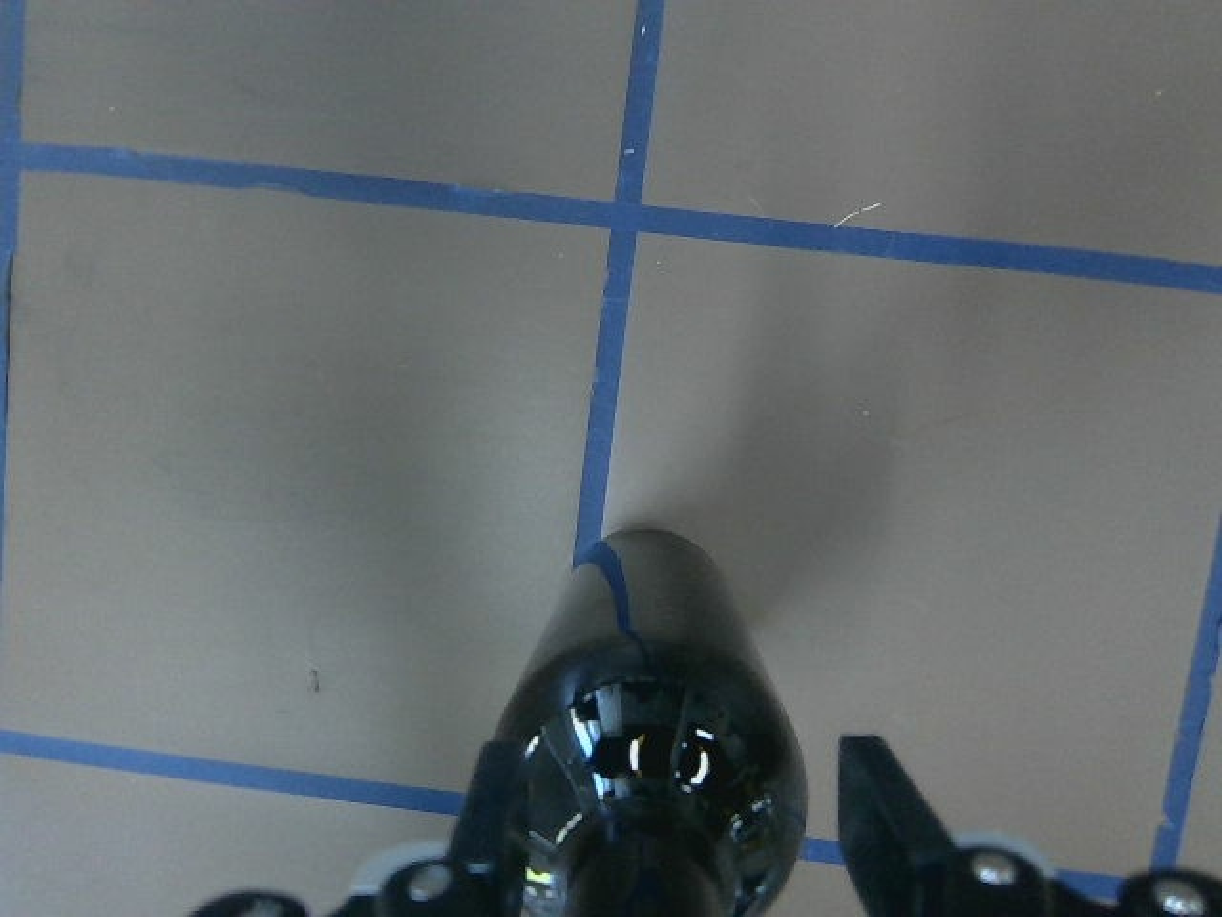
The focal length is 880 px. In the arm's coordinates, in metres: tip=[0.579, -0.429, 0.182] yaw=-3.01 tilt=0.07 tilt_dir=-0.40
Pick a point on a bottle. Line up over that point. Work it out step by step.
Bottle: at (642, 705)
Going straight down, the gripper lands at: (681, 731)
Error right in the picture: about -0.009 m
Error up in the picture: about 0.004 m
Picture right, in the arm's axes = (cos(yaw), sin(yaw)) = (cos(-3.01), sin(-3.01)) = (-0.991, -0.131)
Picture up, in the arm's axes = (-sin(yaw), cos(yaw)) = (0.131, -0.991)
Move = error right * picture right + error up * picture up = -0.009 * (-0.991, -0.131) + 0.004 * (0.131, -0.991) = (0.009, -0.003) m
Goal = tip + move = (0.579, -0.429) + (0.009, -0.003) = (0.588, -0.432) m
Length of the move = sqrt(0.009^2 + (-0.003)^2) = 0.009 m
Lined up before the move (within 0.02 m)? 0.009 < 0.02, so yes
